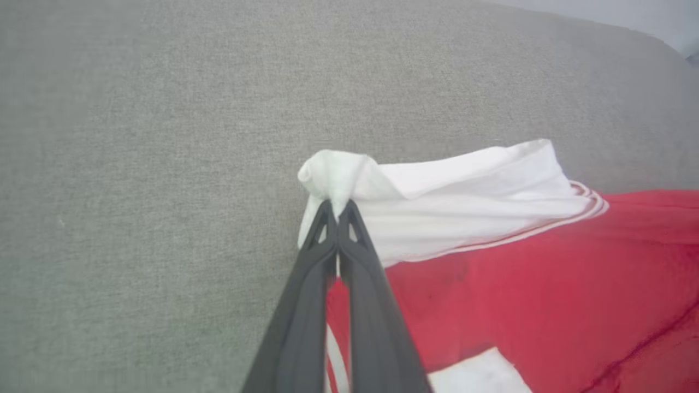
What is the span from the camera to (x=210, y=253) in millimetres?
162

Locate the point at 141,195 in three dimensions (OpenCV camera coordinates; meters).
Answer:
(-0.132, 0.005, 0.168)

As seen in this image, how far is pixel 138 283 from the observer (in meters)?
0.150

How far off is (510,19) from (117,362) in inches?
19.32

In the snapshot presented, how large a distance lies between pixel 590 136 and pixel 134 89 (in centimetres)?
41.6

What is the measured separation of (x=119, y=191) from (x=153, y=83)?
90 millimetres

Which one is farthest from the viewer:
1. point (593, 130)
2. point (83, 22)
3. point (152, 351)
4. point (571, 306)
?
point (593, 130)

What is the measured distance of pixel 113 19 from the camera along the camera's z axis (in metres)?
0.226

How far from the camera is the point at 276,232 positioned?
17.4cm

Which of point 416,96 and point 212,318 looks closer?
point 212,318

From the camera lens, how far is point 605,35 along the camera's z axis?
368mm

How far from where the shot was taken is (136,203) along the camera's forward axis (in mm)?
166

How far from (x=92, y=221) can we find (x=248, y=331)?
0.383 ft

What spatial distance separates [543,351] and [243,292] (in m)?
0.204

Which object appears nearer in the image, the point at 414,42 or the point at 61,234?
the point at 61,234

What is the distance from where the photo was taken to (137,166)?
175 mm

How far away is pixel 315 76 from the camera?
0.231 meters

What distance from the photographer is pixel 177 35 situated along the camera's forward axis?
0.749 ft

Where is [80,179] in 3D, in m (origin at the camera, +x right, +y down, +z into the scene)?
(-0.172, -0.005, 0.166)

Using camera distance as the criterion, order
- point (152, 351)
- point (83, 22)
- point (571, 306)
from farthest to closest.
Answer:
1. point (83, 22)
2. point (571, 306)
3. point (152, 351)

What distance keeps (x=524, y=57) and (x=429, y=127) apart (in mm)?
178

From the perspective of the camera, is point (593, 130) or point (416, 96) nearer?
point (416, 96)

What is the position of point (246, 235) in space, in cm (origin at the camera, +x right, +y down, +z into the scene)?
(-6.4, 3.0, 17.0)
